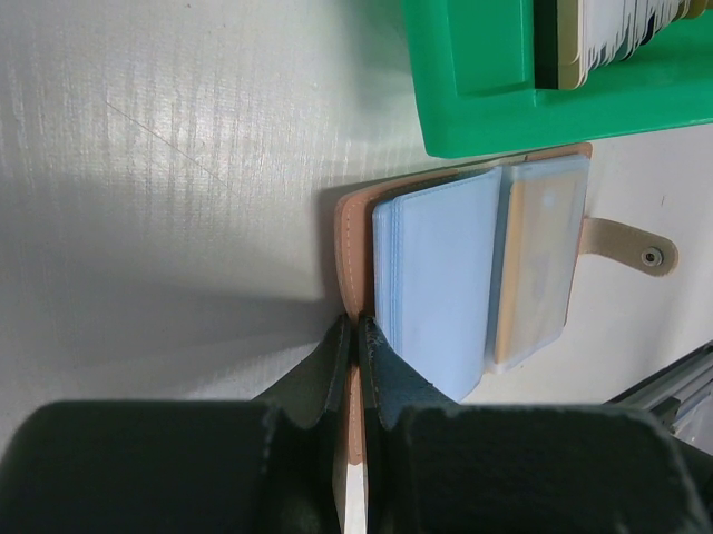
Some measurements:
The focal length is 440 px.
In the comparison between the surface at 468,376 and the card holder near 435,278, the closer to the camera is the card holder near 435,278.
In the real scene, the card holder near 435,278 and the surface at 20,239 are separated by 5 in, point to point.
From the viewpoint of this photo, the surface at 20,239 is 3 in away.
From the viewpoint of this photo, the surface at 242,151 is 4 in away.
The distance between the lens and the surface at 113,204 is 4 in.
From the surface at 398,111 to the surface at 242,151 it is 2 in.
